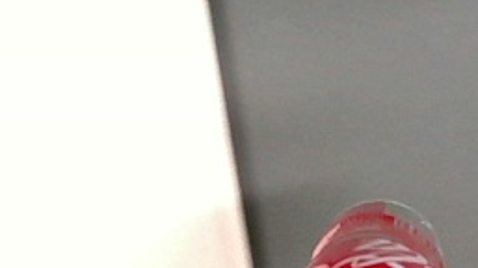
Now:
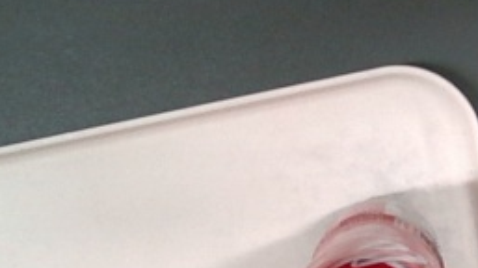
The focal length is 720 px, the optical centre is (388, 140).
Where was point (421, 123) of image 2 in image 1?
out of view
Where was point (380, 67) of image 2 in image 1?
out of view
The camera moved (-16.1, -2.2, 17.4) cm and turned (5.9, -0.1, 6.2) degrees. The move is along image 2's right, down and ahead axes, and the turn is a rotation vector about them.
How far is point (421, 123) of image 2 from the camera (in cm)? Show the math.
Match in image 1: out of view, so can't triangulate
Depth by eye: about 30.4 cm
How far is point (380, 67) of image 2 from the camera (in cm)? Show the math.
Match in image 1: out of view, so can't triangulate
Depth by eye: about 30.2 cm
